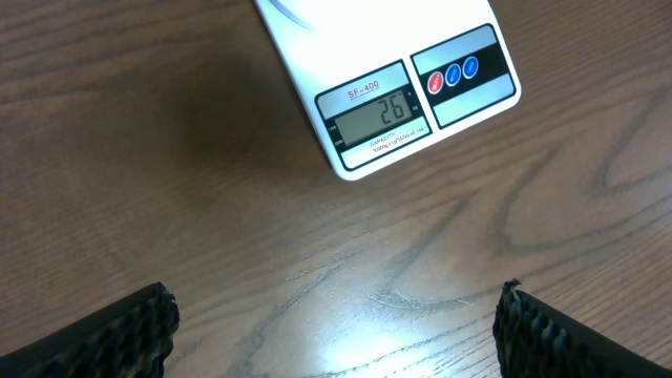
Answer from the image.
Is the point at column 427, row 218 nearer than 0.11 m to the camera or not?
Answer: no
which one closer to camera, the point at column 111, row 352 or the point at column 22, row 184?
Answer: point at column 111, row 352
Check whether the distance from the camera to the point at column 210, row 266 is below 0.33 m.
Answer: yes
